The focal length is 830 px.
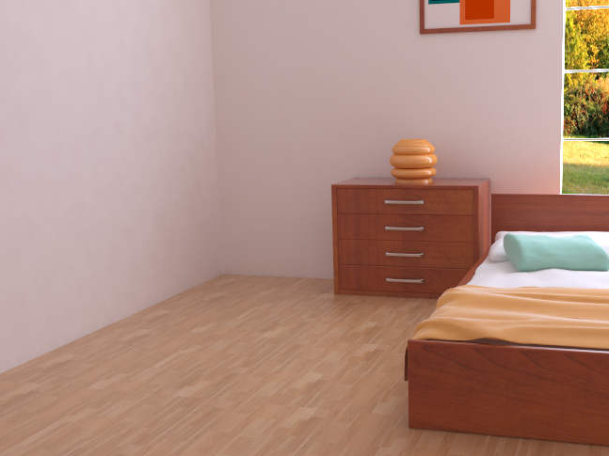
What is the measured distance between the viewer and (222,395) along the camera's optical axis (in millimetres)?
3101

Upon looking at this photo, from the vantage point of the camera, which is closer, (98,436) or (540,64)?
(98,436)

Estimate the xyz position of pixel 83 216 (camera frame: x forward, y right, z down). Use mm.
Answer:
(3978, -1029, -52)

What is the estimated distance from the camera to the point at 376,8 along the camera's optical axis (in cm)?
478

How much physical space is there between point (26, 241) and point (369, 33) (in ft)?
7.50

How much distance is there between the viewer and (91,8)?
13.2ft

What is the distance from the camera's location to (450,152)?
4.75 meters

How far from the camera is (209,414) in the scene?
2.92 meters

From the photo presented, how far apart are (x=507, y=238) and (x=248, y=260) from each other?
1998mm

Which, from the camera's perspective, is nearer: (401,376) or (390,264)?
(401,376)

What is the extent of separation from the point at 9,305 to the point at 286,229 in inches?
79.1

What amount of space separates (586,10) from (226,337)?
4.10m

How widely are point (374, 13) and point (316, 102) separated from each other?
2.01 ft

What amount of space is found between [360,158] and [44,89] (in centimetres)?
192

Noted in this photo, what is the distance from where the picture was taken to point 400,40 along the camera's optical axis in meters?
4.76

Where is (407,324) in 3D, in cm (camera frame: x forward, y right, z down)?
(399, 49, 47)

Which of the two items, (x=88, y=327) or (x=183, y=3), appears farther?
(x=183, y=3)

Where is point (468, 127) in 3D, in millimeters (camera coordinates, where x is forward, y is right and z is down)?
(4695, 930, -572)

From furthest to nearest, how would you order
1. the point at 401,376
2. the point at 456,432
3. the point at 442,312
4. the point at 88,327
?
1. the point at 88,327
2. the point at 401,376
3. the point at 442,312
4. the point at 456,432

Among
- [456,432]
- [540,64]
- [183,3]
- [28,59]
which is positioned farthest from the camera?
[183,3]

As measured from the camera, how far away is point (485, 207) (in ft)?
14.9

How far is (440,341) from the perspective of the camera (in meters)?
2.64

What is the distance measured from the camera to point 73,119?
3.90 meters
